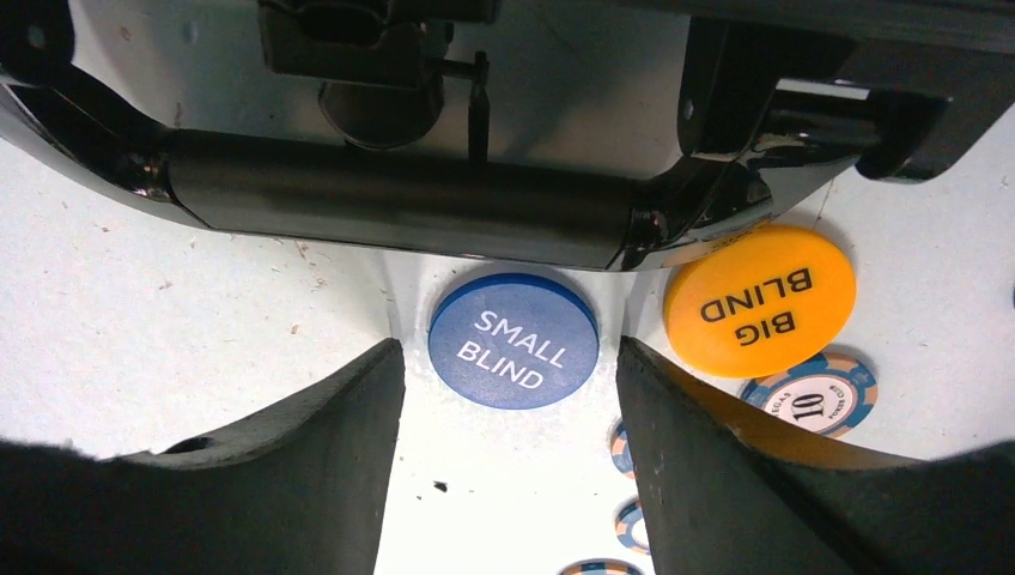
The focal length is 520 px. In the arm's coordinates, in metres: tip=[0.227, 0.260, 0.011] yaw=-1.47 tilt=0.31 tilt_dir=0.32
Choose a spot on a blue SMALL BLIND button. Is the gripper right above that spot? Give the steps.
Blue SMALL BLIND button: pixel (512, 328)
Spot straight below the gripper: (509, 348)
Gap right in the picture ~ 0.001 m
Gap up in the picture ~ 0.009 m
Picture right, in the arm's axes = (cos(yaw), sin(yaw)) = (cos(-1.47), sin(-1.47)) = (0.101, -0.995)
Picture up, in the arm's axes = (-sin(yaw), cos(yaw)) = (0.995, 0.101)
Move = gap right * picture right + gap up * picture up = 0.001 * (0.101, -0.995) + 0.009 * (0.995, 0.101) = (0.009, 0.000) m
Goal = tip + move = (0.227, 0.260) + (0.009, 0.000) = (0.236, 0.260) m
Distance to move = sqrt(0.009**2 + 0.000**2) = 0.009 m
Lined up (within 0.02 m)? 0.009 < 0.02, so yes
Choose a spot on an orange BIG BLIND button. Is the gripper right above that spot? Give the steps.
Orange BIG BLIND button: pixel (759, 300)
Spot straight below the gripper: (509, 348)
Gap right in the picture ~ 0.065 m
Gap up in the picture ~ 0.020 m
Picture right, in the arm's axes = (cos(yaw), sin(yaw)) = (cos(-1.47), sin(-1.47)) = (0.101, -0.995)
Picture up, in the arm's axes = (-sin(yaw), cos(yaw)) = (0.995, 0.101)
Move = gap right * picture right + gap up * picture up = 0.065 * (0.101, -0.995) + 0.020 * (0.995, 0.101) = (0.026, -0.063) m
Goal = tip + move = (0.227, 0.260) + (0.026, -0.063) = (0.253, 0.197) m
Distance to move = sqrt(0.026**2 + (-0.063)**2) = 0.068 m
Lined up (within 0.02 m)? 0.068 >= 0.02, so no
